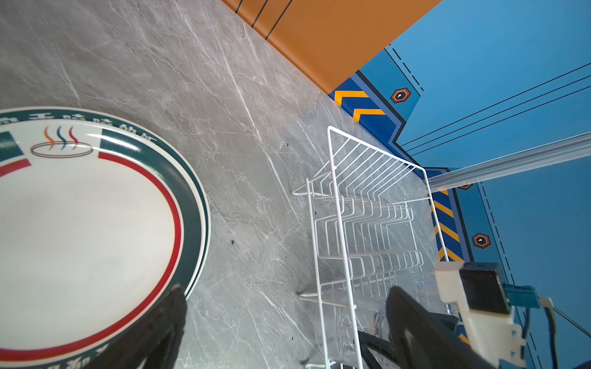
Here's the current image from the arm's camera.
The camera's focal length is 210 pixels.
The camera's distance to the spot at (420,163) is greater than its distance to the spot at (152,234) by 0.57 metres.
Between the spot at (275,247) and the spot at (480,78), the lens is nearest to the spot at (275,247).
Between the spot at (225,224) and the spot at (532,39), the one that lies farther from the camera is the spot at (532,39).
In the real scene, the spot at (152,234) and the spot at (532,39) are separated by 0.70 metres, point to point.
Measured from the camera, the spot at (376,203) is 0.52 metres away.
